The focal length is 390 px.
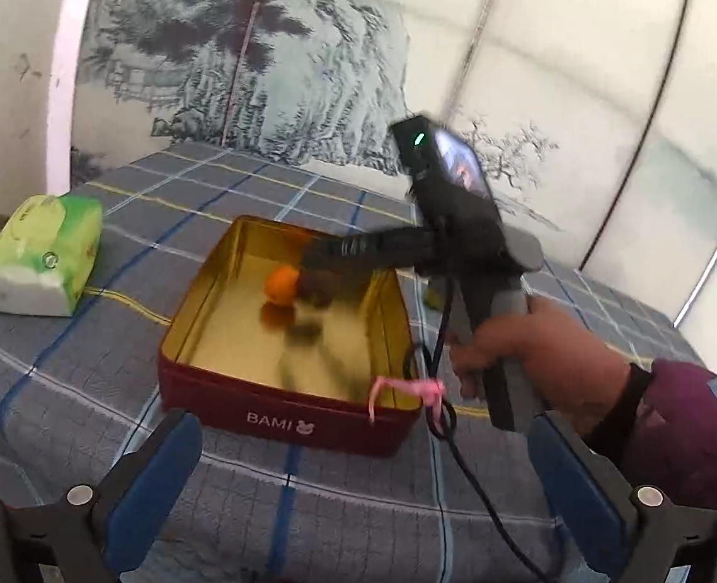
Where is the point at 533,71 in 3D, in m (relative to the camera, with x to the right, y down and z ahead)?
(0.402, -0.512, 0.727)

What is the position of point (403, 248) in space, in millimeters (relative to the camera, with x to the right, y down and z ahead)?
(26, -25, 221)

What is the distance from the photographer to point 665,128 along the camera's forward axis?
713 millimetres

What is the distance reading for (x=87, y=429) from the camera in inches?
7.42

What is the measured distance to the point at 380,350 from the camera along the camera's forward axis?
0.35 m

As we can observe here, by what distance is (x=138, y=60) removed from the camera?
2.352 feet

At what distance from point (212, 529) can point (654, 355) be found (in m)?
0.74

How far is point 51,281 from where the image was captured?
240 mm

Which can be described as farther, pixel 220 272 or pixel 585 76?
pixel 585 76

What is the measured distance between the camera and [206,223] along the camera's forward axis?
1.520ft

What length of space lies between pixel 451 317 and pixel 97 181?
54.4cm

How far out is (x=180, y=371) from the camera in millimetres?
206

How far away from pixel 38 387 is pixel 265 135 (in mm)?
779

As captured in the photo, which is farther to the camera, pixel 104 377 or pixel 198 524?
pixel 104 377

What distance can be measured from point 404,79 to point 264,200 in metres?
0.46

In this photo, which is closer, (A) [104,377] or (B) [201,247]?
(A) [104,377]

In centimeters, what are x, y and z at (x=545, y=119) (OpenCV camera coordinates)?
(44.2, -41.0, 77.8)

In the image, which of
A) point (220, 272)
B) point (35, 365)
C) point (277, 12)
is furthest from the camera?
point (277, 12)

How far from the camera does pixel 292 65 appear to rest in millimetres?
755

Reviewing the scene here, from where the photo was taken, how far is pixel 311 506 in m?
0.21

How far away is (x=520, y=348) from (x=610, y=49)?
0.93 m

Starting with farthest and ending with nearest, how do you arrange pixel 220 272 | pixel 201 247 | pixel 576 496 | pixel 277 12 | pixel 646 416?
pixel 277 12, pixel 201 247, pixel 220 272, pixel 646 416, pixel 576 496

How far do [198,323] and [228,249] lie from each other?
106 mm
